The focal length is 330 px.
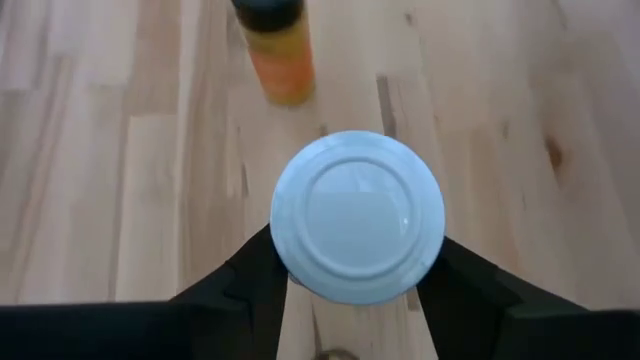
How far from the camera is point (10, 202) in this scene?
27.2 cm

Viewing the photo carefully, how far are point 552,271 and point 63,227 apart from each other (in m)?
0.390

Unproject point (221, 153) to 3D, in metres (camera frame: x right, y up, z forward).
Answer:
(-0.085, 0.025, 0.277)

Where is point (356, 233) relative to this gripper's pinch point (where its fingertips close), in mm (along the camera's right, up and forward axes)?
(-2, 6, -28)

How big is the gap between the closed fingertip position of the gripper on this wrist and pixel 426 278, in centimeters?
2.9

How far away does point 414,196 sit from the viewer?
0.082 meters

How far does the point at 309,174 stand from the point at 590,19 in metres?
0.362

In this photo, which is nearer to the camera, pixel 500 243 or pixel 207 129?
pixel 500 243

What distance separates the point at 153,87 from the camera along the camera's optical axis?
11.66 inches

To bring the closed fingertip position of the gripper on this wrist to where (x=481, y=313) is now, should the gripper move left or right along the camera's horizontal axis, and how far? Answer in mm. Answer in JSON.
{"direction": "right", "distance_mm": 22}

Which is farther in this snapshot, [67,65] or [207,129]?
[67,65]

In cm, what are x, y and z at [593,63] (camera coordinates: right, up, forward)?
(24.3, 10.6, 28.6)

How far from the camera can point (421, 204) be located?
0.083m

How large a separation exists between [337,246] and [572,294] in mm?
250

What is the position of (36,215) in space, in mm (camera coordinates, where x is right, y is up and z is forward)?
(-239, -28, 269)

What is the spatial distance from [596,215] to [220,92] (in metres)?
0.328

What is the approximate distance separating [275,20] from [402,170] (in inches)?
5.76

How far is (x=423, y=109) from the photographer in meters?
0.280

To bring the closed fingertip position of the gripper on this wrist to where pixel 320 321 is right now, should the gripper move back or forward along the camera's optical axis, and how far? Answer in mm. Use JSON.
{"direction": "forward", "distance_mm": 131}

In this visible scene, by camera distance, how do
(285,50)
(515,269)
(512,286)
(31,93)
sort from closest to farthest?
1. (512,286)
2. (285,50)
3. (515,269)
4. (31,93)

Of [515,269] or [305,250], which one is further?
[515,269]

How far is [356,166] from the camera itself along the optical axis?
85 millimetres

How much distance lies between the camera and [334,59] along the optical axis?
11.67 inches

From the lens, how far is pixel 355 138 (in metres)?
0.087

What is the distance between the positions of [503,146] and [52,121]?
1.305 ft

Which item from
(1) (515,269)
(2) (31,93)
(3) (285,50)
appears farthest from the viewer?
(2) (31,93)

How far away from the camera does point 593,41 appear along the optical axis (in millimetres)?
291
